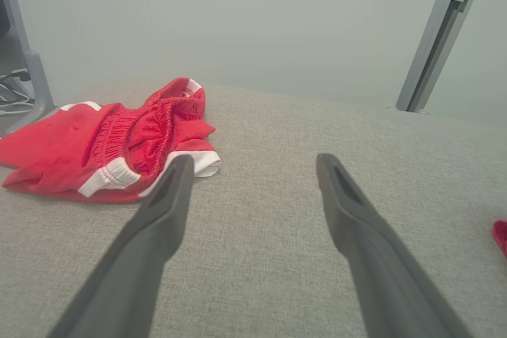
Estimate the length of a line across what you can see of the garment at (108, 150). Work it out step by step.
Physical span ≈ 15.3 cm
Opposite edges: (10, 174), (210, 126)
Span in pixels = √((210 − 10)² + (174 − 126)²) = 206 px
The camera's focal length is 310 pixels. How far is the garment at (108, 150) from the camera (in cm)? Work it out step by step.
Depth = focal length × physical span ÷ span in pixels = 310 × 15.3 ÷ 206 = 23.0 cm
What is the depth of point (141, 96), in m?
0.388
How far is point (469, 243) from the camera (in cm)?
22.3
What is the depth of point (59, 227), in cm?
20.5
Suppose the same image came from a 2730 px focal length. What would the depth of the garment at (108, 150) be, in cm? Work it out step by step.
Depth = focal length × physical span ÷ span in pixels = 2730 × 15.3 ÷ 206 = 202.8 cm
